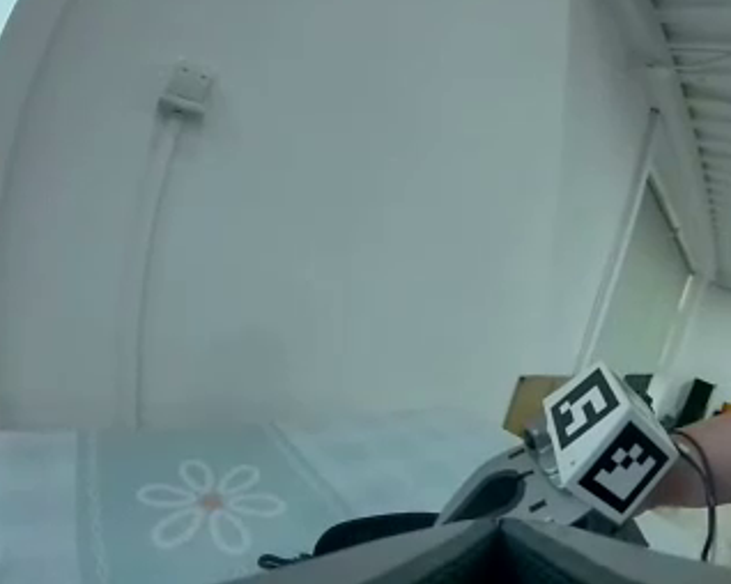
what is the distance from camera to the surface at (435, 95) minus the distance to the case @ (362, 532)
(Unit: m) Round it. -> Approximately 0.56m
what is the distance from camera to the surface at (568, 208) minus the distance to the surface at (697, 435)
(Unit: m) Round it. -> Approximately 1.09m
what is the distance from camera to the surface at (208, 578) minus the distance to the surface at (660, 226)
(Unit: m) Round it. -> Approximately -2.03m
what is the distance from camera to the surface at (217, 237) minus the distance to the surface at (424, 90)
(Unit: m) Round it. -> Approximately -0.13m
